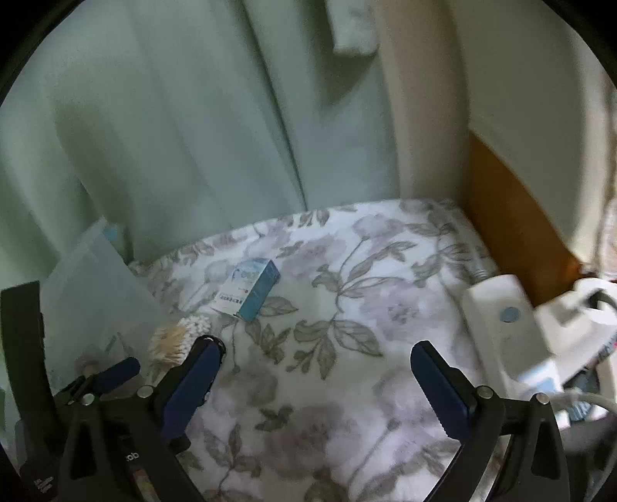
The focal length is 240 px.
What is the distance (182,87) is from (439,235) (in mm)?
317

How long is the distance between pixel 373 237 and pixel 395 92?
0.563 ft

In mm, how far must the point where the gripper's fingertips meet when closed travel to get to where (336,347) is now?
68

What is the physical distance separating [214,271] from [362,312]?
0.21 metres

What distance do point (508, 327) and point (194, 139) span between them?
34.1cm

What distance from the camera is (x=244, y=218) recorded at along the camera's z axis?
323 mm

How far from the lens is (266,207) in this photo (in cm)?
31.0

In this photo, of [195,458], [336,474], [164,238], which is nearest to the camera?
[336,474]

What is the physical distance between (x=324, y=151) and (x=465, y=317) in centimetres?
22.1

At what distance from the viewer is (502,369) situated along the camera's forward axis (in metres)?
0.11

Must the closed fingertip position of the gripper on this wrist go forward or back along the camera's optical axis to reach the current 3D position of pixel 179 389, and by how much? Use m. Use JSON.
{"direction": "back", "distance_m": 0.061}

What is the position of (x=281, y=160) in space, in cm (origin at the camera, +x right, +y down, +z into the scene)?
(-3.5, -12.7, 24.9)

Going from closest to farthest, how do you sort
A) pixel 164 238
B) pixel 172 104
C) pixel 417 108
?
1. pixel 172 104
2. pixel 417 108
3. pixel 164 238

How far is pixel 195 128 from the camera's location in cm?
20.2

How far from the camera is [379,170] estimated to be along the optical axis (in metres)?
0.27

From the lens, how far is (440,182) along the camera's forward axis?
0.26m

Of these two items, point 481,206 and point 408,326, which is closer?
point 408,326

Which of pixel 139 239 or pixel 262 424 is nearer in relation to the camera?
pixel 262 424

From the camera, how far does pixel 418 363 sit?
9.7 centimetres

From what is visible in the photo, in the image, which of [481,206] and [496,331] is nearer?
[496,331]

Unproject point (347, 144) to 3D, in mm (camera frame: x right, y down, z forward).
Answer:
(39, -143, 238)

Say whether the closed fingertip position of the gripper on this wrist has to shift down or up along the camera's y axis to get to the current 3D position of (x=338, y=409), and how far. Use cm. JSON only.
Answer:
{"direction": "down", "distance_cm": 6.6}

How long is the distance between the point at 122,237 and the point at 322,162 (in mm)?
437

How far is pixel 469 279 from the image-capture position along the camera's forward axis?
187mm

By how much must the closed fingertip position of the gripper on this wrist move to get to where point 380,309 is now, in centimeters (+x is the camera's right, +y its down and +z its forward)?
(5.8, -0.3, 7.1)

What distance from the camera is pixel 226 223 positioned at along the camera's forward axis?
337mm

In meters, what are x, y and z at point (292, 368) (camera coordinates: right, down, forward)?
(-0.017, 0.082, 0.188)
